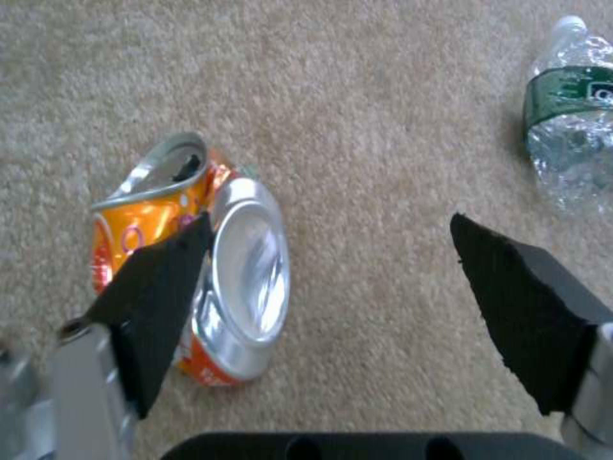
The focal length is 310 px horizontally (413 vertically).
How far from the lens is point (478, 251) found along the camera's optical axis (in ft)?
0.354

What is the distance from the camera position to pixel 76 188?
0.146m

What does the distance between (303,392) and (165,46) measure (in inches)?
6.87

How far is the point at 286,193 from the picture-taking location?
17.3cm

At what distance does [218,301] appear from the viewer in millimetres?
123

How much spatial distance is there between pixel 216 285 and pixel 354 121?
128mm

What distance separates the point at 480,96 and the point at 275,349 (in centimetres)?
22.3

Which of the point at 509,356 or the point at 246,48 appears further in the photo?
the point at 246,48

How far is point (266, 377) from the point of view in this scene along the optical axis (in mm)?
135

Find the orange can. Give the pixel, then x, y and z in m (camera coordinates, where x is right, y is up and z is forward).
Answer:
[210, 268], at (-0.040, -0.013, 0.124)

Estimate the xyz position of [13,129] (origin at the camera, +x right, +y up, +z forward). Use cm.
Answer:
(-14.6, 3.5, 15.0)

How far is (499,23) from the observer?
11.94 inches

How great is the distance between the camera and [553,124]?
22.6 centimetres

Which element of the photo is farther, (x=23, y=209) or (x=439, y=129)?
(x=439, y=129)

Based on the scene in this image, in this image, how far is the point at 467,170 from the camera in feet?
0.700

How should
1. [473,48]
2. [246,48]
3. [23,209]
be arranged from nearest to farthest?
[23,209] → [246,48] → [473,48]

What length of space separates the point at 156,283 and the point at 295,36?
7.28 inches

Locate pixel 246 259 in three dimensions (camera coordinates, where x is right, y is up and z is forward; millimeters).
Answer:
(-28, -11, 137)
